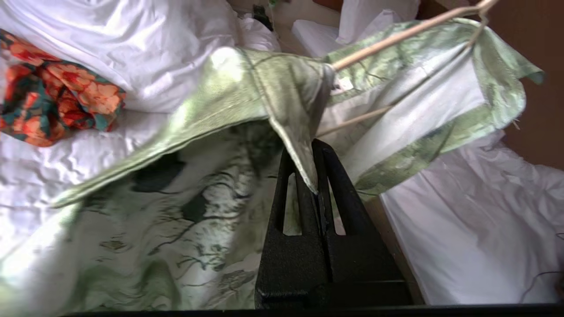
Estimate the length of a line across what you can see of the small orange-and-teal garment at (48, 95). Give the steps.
True size ≈ 22.8 cm
Edge pixels: (27, 142), (65, 60)
Size in the image = sqrt((65 - 27)^2 + (142 - 60)^2) = 90 px
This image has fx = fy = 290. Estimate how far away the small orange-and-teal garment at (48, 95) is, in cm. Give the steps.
Depth = focal length * true size / size in the image = 290 * 22.8 / 90 = 73.5 cm
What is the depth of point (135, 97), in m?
0.809
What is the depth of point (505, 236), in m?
1.096
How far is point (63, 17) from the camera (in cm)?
70.4
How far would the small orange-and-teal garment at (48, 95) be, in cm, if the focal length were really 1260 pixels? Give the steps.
Depth = focal length * true size / size in the image = 1260 * 22.8 / 90 = 319.2 cm
